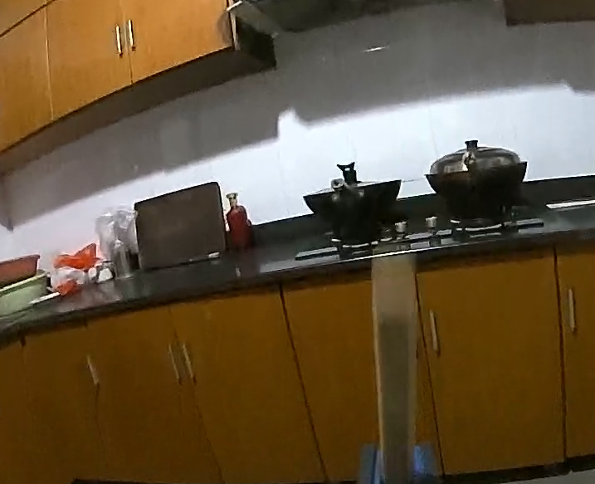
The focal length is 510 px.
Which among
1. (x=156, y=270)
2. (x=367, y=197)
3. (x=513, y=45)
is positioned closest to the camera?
(x=367, y=197)

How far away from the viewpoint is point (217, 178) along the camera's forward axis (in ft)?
6.937

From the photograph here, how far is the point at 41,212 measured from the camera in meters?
2.448

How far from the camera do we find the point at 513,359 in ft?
4.258

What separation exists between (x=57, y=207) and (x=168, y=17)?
47.12 inches

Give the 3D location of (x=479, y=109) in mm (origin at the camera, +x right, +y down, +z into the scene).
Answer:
(649, -514, 1774)

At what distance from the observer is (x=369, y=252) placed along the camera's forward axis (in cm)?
141.7

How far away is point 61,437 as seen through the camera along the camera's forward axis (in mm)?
1861

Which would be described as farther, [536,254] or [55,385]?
[55,385]

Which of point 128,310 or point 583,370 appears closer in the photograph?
point 583,370

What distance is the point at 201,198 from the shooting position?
2101 mm

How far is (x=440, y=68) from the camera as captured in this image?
179.8cm

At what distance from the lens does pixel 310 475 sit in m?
1.544

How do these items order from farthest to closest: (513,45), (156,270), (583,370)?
(156,270)
(513,45)
(583,370)

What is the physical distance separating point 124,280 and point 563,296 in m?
1.673

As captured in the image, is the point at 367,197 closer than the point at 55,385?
Yes

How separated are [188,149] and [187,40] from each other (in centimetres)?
56.8

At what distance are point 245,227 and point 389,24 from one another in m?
0.971

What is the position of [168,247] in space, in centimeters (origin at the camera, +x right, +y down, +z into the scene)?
(-55.4, 1.1, 213.9)

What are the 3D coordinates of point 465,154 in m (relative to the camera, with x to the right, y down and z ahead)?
(0.491, -0.276, 1.465)

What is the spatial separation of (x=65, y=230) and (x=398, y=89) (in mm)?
1696

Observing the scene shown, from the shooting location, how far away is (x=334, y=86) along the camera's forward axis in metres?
1.925

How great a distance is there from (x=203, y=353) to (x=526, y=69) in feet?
4.974
